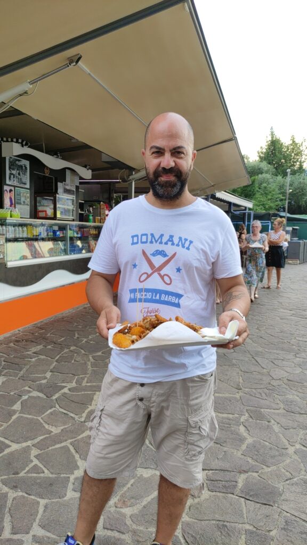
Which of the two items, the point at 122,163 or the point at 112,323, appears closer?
the point at 112,323

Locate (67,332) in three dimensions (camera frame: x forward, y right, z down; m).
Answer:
(6.20, -1.52, 1.07)

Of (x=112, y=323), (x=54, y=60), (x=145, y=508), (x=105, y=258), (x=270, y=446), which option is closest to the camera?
(x=112, y=323)

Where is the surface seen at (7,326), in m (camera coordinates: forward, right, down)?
(5.84, -2.42, 0.90)

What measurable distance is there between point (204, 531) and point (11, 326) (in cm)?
466

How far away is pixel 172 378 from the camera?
1.72m

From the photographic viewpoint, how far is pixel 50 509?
2342 mm

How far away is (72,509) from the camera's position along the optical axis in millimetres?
2352

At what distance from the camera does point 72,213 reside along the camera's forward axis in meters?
9.62

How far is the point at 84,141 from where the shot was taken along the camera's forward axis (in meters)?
6.32

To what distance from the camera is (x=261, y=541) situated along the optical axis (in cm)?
216

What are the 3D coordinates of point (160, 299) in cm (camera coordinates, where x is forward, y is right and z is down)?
(174, 3, 13)

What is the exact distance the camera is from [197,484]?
5.82 ft

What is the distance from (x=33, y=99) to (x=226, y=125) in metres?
3.54

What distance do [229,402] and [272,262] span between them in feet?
25.9

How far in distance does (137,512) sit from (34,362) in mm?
2922

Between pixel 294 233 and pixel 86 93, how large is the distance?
79.4ft

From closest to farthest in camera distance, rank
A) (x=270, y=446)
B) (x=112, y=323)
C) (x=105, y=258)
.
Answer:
(x=112, y=323) < (x=105, y=258) < (x=270, y=446)

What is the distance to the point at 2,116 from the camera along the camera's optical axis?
6.05m

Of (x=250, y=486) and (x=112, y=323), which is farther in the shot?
(x=250, y=486)

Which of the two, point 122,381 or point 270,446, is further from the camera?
point 270,446

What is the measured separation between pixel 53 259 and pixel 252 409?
4.88m

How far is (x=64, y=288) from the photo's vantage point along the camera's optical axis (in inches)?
293
